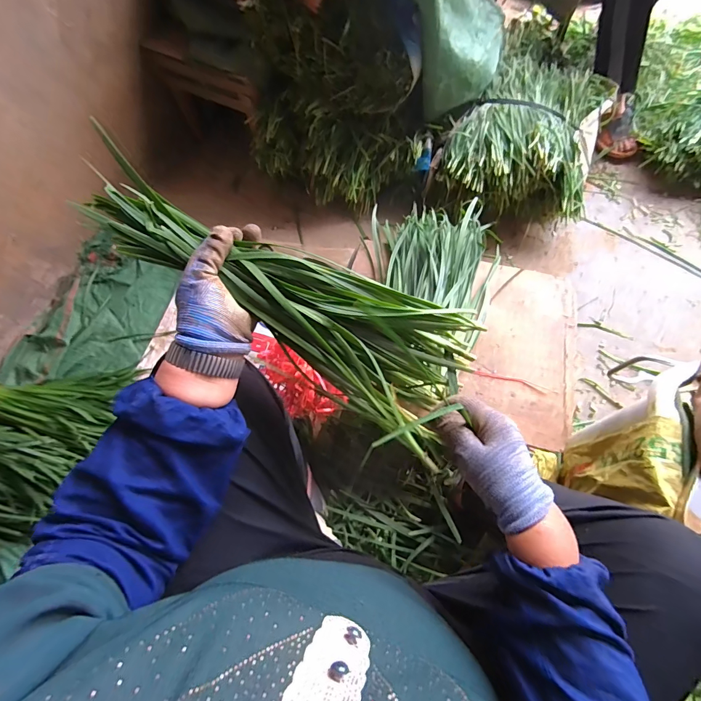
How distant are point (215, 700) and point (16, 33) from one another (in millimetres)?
1158

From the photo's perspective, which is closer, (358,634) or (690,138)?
(358,634)

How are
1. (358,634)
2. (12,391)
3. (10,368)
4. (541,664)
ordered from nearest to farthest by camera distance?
(358,634) < (541,664) < (12,391) < (10,368)

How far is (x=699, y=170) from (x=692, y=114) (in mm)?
180

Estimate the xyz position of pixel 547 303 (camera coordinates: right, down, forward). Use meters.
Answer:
(0.380, -0.089, 0.716)

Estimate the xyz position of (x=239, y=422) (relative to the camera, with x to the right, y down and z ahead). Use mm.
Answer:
(-113, 73, 377)

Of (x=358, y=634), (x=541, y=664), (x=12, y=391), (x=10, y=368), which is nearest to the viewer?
(x=358, y=634)

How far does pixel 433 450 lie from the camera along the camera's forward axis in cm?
40.3

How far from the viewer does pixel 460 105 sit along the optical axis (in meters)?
1.026

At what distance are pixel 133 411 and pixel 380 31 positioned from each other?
0.962 metres

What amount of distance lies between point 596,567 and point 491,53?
119.3 cm

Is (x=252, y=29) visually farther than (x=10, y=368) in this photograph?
No

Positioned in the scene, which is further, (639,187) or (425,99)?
(639,187)

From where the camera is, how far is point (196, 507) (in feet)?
1.164

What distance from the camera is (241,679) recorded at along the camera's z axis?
21.1 centimetres

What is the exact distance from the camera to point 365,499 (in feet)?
2.523

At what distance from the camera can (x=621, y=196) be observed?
1170 millimetres

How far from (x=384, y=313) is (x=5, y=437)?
3.198 feet

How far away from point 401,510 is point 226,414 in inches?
20.20

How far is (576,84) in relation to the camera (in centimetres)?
101.7

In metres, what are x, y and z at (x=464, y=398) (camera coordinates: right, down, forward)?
(0.118, 0.050, 0.384)

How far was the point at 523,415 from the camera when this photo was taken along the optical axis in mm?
629

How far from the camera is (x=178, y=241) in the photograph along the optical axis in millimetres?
364
